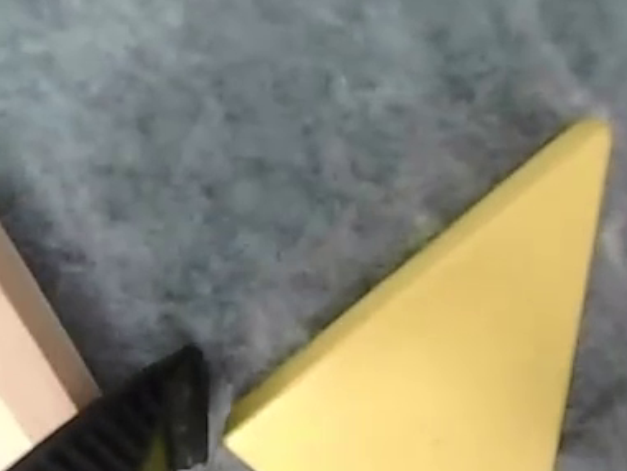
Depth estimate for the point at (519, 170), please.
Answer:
The camera is separated from the point at (519, 170) by 0.10 m.
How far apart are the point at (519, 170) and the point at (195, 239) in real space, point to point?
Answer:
As the crow flies, the point at (519, 170) to the point at (195, 239) is 0.04 m.
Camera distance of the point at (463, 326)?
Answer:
The distance from the camera to the point at (463, 326) is 0.10 m.
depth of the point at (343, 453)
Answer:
Along the camera's viewing axis, the point at (343, 453) is 0.11 m out.
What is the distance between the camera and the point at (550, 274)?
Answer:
Looking through the camera, the point at (550, 274) is about 0.10 m away.
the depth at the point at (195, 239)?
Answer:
The distance between the lens and the point at (195, 239) is 0.10 m.
